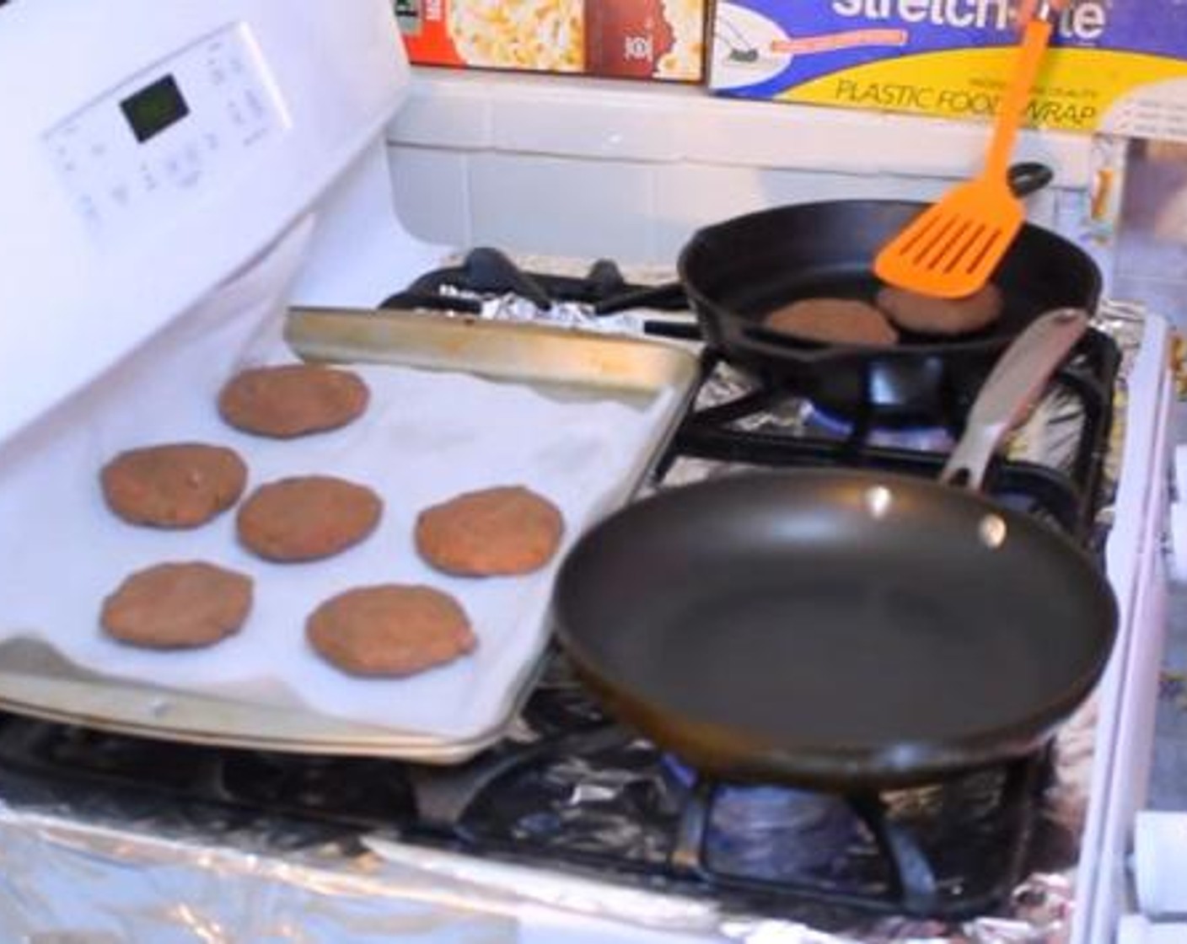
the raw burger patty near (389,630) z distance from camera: 1.4 m
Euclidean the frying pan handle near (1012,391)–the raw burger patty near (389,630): 0.4 m
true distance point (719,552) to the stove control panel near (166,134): 0.4 m
